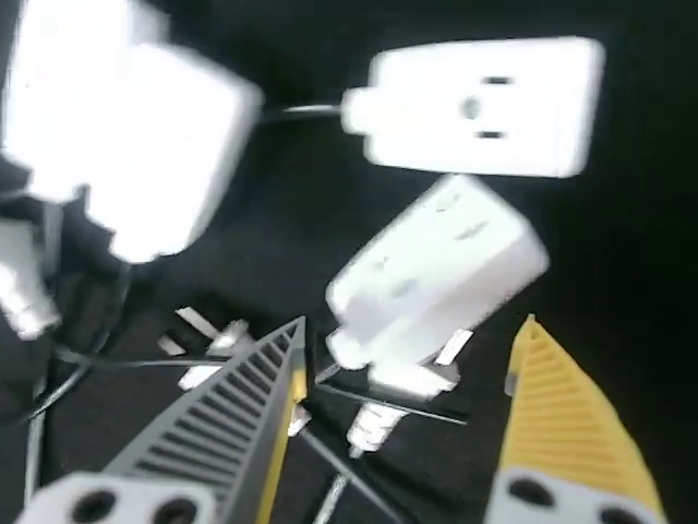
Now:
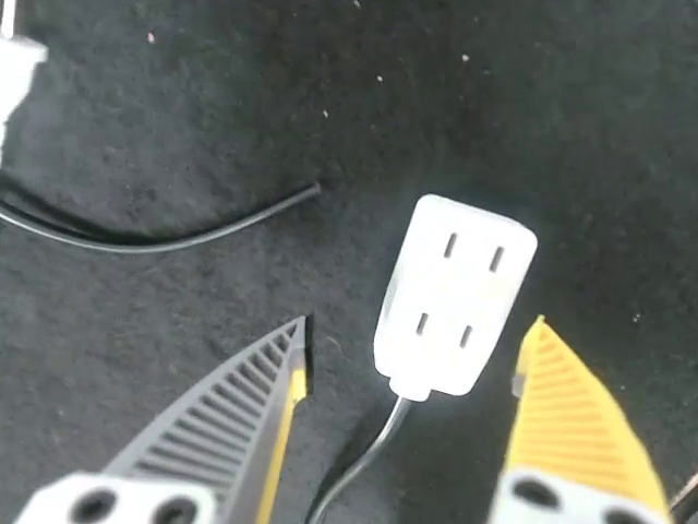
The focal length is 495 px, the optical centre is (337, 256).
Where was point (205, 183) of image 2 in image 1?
hidden
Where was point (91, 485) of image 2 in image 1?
on the gripper
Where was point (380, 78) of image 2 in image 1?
out of view
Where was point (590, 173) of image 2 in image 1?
out of view
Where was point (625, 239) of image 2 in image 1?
out of view
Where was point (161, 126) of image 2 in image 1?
hidden
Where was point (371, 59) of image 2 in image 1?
out of view
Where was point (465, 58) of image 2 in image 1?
out of view
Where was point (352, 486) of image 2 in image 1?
out of view
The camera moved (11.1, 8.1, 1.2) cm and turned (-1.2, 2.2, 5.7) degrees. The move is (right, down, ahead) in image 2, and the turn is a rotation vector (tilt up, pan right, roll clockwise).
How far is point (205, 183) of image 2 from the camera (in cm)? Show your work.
Same point in image 1: hidden, so can't triangulate
Estimated depth ≈ 14.4 cm
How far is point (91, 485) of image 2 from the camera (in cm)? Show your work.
Same point in image 1: it moves with the camera, so can't triangulate
Estimated depth ≈ 7.3 cm
